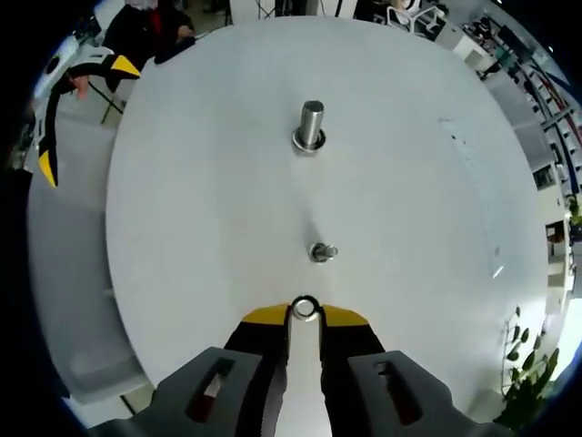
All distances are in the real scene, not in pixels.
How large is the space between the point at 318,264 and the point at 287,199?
0.07 metres

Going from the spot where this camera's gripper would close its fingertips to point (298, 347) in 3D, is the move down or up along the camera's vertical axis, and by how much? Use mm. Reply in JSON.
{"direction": "down", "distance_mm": 66}

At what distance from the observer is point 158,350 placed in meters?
0.16

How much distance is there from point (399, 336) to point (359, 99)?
12.44 inches

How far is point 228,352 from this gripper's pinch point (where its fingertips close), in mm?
75

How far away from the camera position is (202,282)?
0.18 metres

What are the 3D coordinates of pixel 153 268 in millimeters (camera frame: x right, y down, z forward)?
(-169, 52, 175)

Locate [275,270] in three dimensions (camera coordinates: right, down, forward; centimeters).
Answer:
(-2.1, 4.6, 18.3)

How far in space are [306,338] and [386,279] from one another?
105mm

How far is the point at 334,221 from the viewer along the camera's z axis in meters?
0.19

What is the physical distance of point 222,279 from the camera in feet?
0.59

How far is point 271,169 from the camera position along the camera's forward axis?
0.20 metres

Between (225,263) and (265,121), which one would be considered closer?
(225,263)

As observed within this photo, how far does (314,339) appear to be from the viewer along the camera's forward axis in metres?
0.17

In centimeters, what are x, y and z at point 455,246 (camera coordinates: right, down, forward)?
(21.4, 3.1, 19.7)

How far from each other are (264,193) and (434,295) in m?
0.24

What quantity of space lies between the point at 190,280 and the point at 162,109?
0.882 ft

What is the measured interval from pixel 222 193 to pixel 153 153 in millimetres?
137

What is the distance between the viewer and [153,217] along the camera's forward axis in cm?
18.5

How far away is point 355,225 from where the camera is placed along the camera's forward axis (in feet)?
0.64

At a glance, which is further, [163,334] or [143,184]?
[143,184]

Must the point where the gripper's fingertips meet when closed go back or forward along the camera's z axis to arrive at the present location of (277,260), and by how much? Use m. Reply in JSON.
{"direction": "forward", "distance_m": 0.059}

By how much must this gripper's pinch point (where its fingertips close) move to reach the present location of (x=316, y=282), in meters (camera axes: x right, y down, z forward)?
(0.015, -0.004, 0.058)

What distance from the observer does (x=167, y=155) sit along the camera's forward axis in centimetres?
20.0
